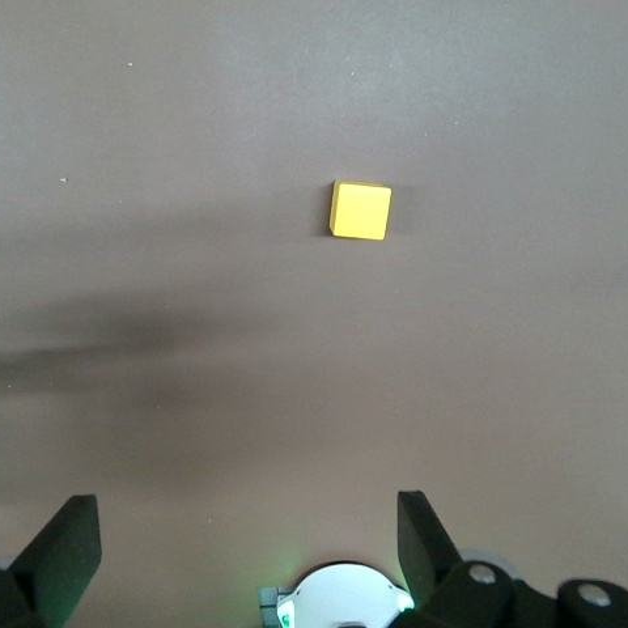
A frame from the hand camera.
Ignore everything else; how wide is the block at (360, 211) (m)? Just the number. 0.06
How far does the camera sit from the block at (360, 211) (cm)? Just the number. 48
